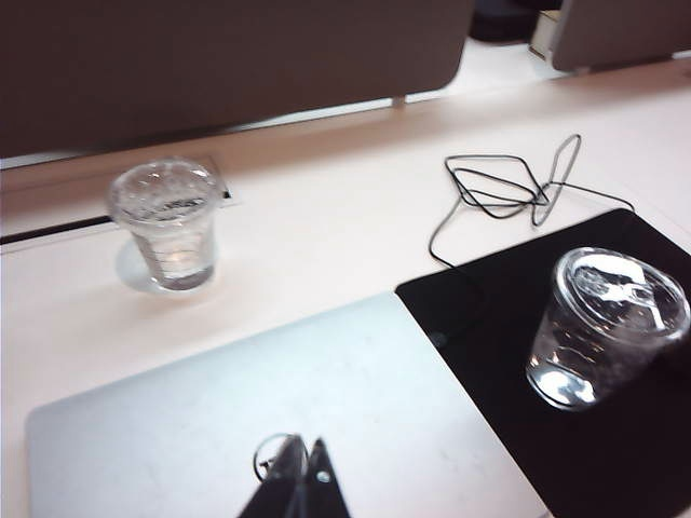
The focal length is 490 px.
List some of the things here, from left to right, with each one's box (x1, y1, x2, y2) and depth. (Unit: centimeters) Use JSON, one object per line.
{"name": "dark desk divider panel", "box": [0, 0, 472, 158], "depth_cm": 55.1}
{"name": "silver laptop", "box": [27, 294, 545, 518], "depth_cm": 38.5}
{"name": "clear plastic cup", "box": [108, 158, 222, 290], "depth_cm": 42.4}
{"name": "black mat", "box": [396, 209, 691, 518], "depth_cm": 40.5}
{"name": "black cable", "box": [428, 134, 635, 339], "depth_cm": 65.2}
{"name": "clear plastic cup", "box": [526, 247, 691, 410], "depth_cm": 35.4}
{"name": "dark desk divider panel", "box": [551, 0, 691, 70], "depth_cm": 86.8}

